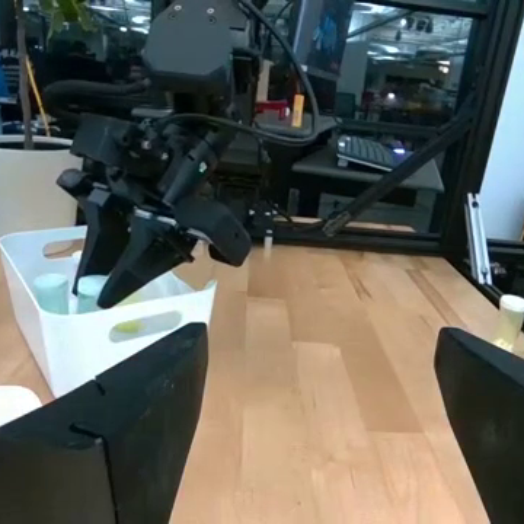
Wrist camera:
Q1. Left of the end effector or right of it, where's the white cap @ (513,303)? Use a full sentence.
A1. With respect to the fingers, the white cap @ (513,303) is located on the right.

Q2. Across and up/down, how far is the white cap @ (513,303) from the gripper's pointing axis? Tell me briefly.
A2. You'd move 22.3 cm to the right and 14.3 cm down.

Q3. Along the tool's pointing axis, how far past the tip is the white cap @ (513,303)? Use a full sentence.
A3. To be level with the white cap @ (513,303), the gripper must still advance 34.0 cm.

